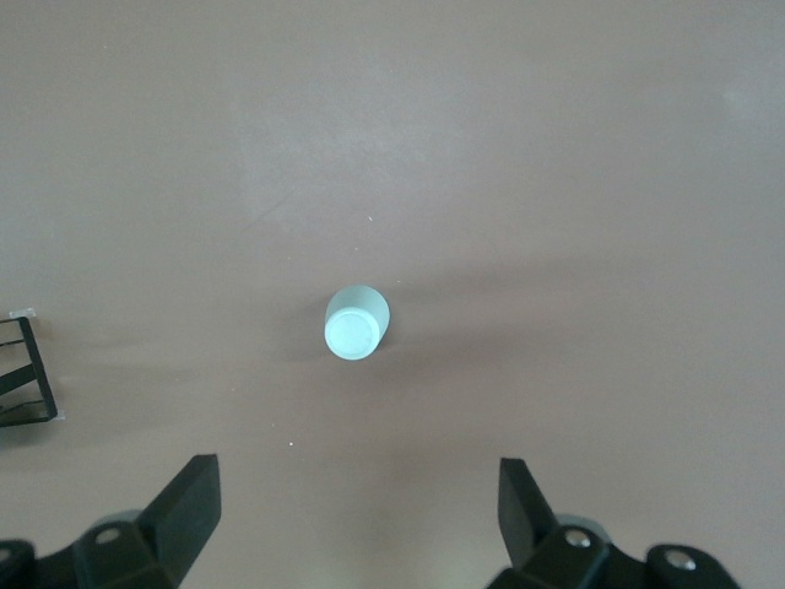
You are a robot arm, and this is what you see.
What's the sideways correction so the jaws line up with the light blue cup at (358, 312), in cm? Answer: Left: 2.3 centimeters
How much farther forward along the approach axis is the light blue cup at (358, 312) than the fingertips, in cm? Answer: 32.2 centimeters
